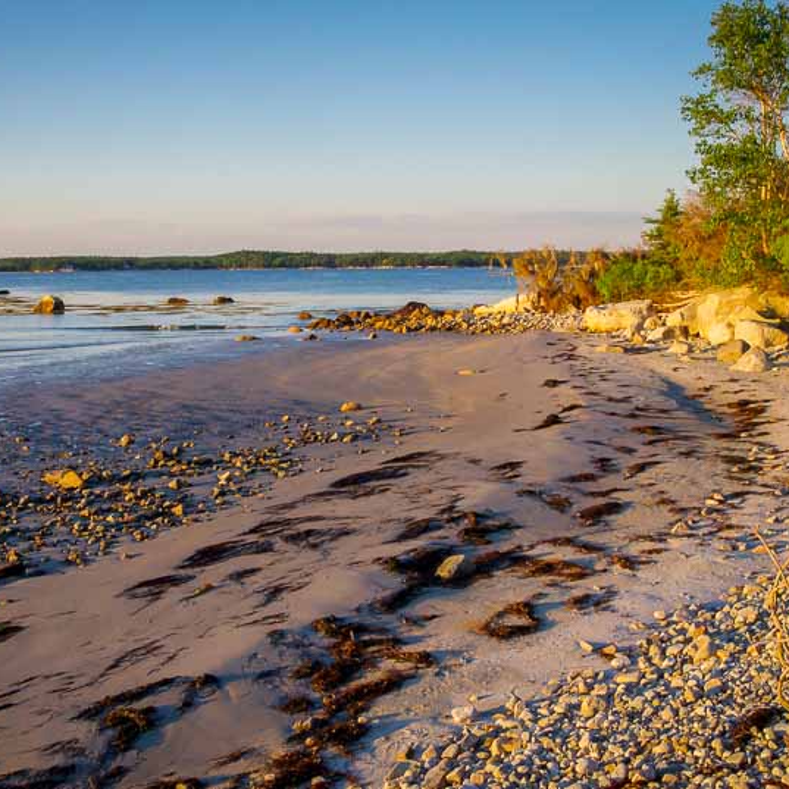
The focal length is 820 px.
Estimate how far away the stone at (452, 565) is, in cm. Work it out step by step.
Endpoints: (434, 574), (473, 561)
Physical size ≈ 29.2 cm
Apparent size = √((473 − 434)² + (574 − 561)²) = 41 px
Distance from the camera = focal length × physical size / apparent size = 820 × 29.2 / 41 = 584.0 cm
